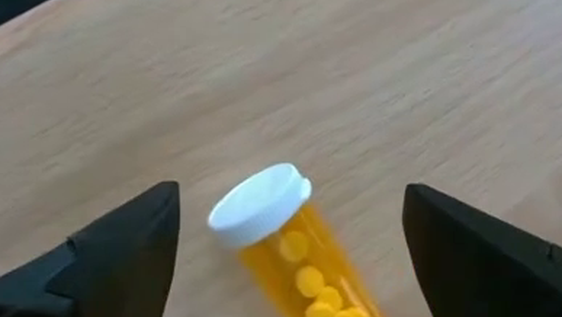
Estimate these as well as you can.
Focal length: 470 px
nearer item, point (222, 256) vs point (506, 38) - point (222, 256)
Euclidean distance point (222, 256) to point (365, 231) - 4 cm
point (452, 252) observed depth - 9 cm
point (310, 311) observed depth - 12 cm
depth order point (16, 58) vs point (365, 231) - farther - point (365, 231)
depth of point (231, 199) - 12 cm
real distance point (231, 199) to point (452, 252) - 5 cm
